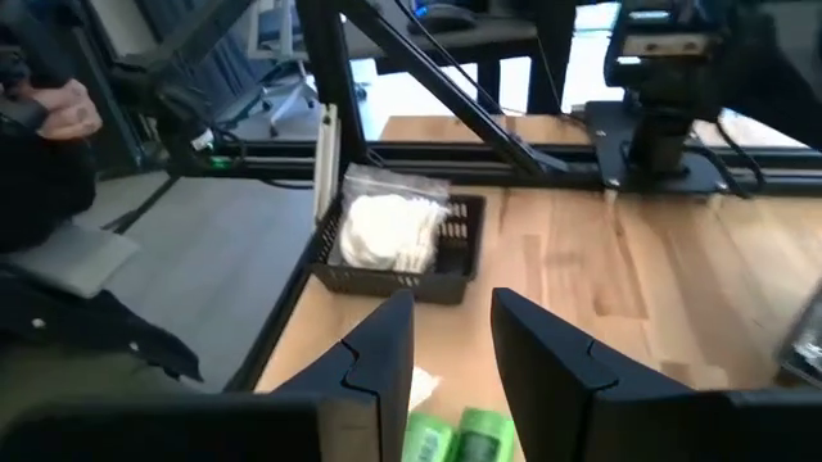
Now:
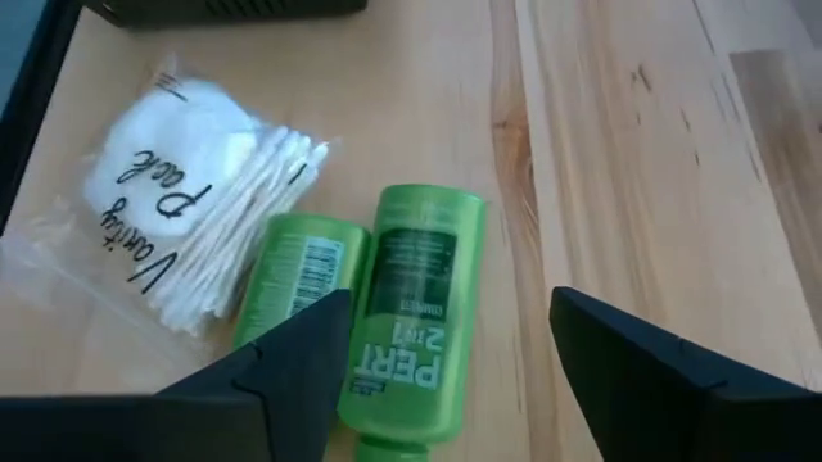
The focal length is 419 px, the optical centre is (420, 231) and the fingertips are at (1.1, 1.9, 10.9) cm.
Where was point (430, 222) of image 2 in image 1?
[486, 431]
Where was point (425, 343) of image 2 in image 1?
out of view
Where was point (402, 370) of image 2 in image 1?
out of view
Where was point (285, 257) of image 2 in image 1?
[414, 437]
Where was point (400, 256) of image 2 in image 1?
[470, 446]
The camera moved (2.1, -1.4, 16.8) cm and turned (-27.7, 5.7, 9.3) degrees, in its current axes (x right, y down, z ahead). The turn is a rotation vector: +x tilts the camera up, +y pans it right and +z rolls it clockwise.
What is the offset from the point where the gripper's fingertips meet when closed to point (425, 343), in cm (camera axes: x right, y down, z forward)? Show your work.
Same point in image 1: out of view, so can't triangulate
Depth by eye ~ 12.4 cm
Right of the camera = (x - centre x) * depth / focal length = (425 - 420) * 12.4 / 419 = 0.1 cm
Down from the camera = (y - centre y) * depth / focal length = (343 - 231) * 12.4 / 419 = 3.3 cm
Offset = (right, down, depth) - fingertips = (0.1, 3.3, 12.4) - (1.1, 1.9, 10.9) = (-1.0, 1.4, 1.5) cm
Between the fingers? no
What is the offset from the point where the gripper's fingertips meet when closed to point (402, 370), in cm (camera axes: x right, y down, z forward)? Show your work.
Same point in image 1: out of view, so can't triangulate
Depth by eye ~ 12.2 cm
Right of the camera = (x - centre x) * depth / focal length = (402 - 420) * 12.2 / 419 = -0.5 cm
Down from the camera = (y - centre y) * depth / focal length = (370 - 231) * 12.2 / 419 = 4.0 cm
Offset = (right, down, depth) - fingertips = (-0.5, 4.0, 12.2) - (1.1, 1.9, 10.9) = (-1.6, 2.1, 1.3) cm
Between the fingers? no
